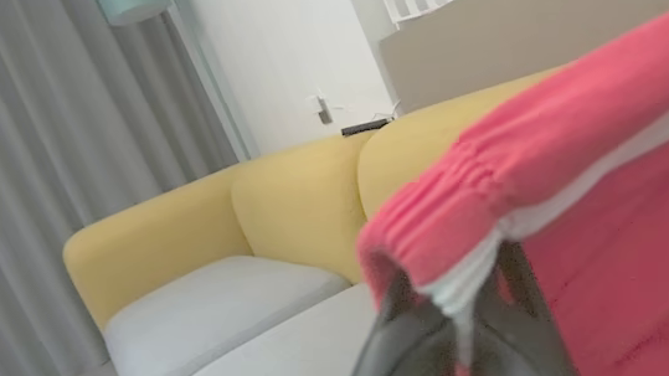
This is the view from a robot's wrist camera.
Query: Check the photo: how much farther is the point at (200, 67) than the point at (390, 155)?
Result: 2.06 metres
Query: Work out how far the point at (102, 113) is from the camera's viewpoint.
Result: 3.31 metres
Query: What is the distance between the camera and the point at (247, 150)?
Result: 3.27 metres
Query: how far is it the point at (24, 97) to the point at (83, 148)
Result: 0.34 metres
Query: Depth of the point at (312, 77) from the viewer?
Result: 2.19 metres
Query: What's the camera depth reading for the point at (24, 97)?
Result: 3.19 metres
Query: Does the point at (83, 148) lie beyond 7.4 metres of the camera? True or false?
Result: false
